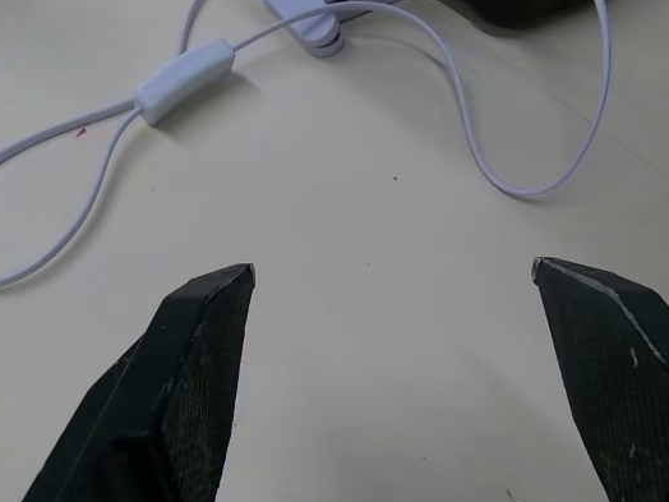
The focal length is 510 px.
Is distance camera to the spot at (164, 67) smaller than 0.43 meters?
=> yes
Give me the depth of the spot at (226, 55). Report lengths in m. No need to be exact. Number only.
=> 0.27
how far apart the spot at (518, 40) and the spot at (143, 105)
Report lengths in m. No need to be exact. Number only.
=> 0.23
